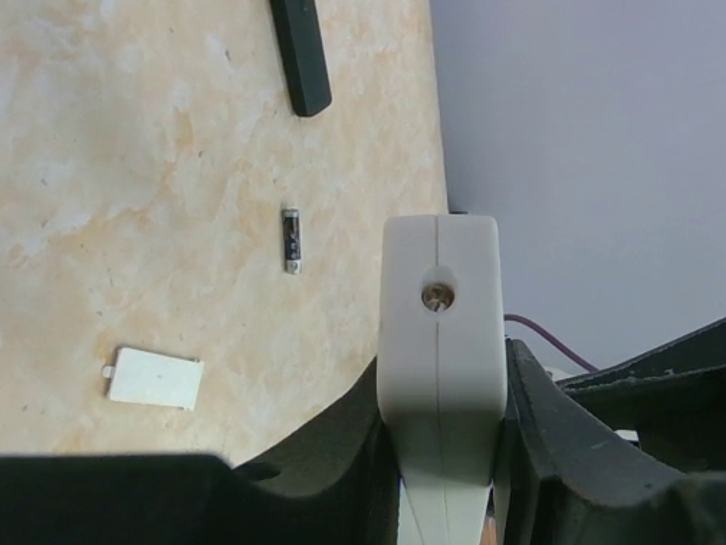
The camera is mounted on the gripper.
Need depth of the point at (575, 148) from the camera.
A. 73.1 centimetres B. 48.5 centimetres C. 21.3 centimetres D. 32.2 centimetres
A. 73.1 centimetres

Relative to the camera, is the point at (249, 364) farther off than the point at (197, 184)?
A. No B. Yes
B. Yes

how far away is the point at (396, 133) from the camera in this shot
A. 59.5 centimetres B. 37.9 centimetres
A. 59.5 centimetres

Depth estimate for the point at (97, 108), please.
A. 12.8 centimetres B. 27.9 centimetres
B. 27.9 centimetres

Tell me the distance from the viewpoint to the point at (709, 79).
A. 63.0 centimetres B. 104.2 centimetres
A. 63.0 centimetres

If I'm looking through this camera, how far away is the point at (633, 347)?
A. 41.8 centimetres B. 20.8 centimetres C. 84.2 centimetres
C. 84.2 centimetres

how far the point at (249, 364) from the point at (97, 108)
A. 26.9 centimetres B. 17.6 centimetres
B. 17.6 centimetres

